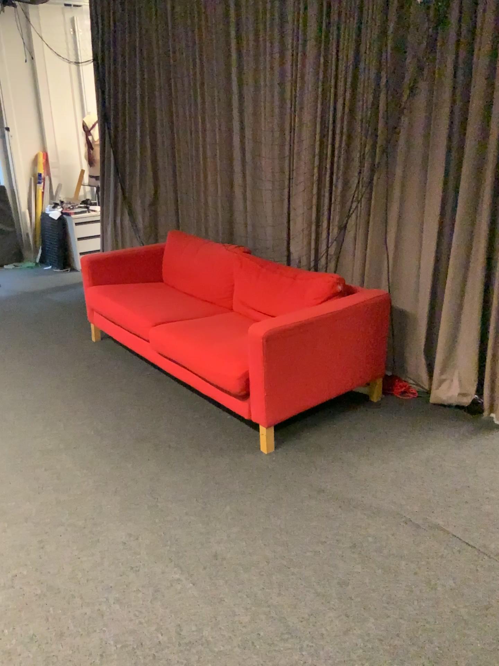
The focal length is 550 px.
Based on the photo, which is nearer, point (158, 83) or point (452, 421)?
point (452, 421)

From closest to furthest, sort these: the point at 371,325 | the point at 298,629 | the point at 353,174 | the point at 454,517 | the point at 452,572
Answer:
the point at 298,629
the point at 452,572
the point at 454,517
the point at 371,325
the point at 353,174

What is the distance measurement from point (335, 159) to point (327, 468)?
1766mm

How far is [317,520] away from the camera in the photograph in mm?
2201

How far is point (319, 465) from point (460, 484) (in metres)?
0.61

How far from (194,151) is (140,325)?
5.80 ft

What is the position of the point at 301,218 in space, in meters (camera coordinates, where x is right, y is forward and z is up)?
(0.34, 3.52, 0.68)

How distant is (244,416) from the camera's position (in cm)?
269

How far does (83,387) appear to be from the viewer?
3.37 metres

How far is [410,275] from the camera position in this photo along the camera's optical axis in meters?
3.09

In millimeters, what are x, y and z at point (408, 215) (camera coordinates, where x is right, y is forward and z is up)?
(868, 3010, 596)

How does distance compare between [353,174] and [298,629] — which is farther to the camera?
[353,174]

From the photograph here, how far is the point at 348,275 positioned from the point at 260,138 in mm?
1189

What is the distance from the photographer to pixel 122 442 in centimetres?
278

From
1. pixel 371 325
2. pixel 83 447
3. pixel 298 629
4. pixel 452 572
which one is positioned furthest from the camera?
pixel 371 325

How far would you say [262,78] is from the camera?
142 inches

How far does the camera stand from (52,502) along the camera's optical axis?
2.34 metres

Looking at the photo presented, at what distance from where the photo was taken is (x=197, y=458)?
2643 mm

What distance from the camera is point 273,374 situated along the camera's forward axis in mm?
2576

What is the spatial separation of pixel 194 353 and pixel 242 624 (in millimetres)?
1417

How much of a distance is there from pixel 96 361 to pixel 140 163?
2.01 m

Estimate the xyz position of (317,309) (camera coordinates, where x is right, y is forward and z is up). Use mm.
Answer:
(329, 2650, 77)
